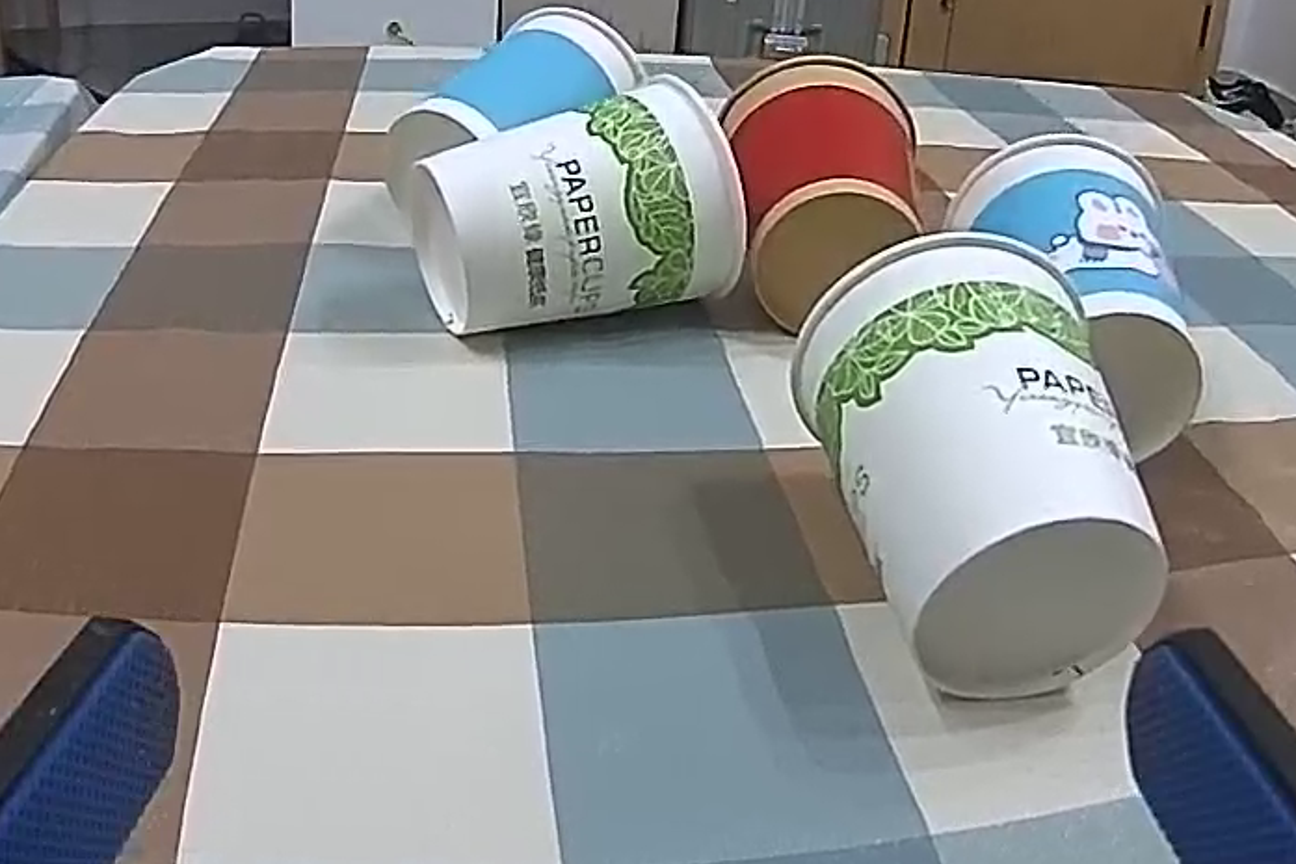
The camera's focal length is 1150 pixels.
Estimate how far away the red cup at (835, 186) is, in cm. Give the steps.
True span ≈ 5.8 cm
Opposite edges: (747, 203), (913, 173)
Apparent span = sqrt((913 - 747)^2 + (203 - 173)^2) = 169 px
Depth = focal length * true span / apparent span = 1150 * 5.8 / 169 = 39.5 cm
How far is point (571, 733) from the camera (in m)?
0.21
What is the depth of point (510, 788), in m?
0.20
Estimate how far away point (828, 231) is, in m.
0.36
